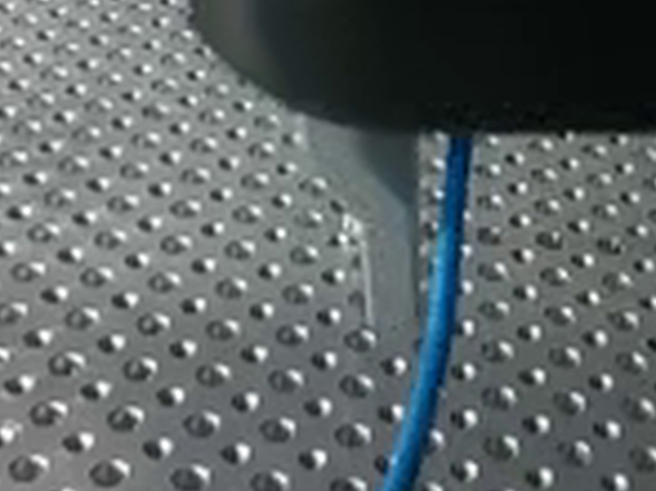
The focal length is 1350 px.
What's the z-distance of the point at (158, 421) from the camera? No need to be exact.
14 in
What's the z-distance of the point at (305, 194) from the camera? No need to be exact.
18 in
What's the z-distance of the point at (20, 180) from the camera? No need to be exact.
18 in
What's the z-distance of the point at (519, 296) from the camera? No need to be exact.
17 in
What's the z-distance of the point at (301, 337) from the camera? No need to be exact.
16 in
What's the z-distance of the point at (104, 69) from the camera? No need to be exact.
20 in
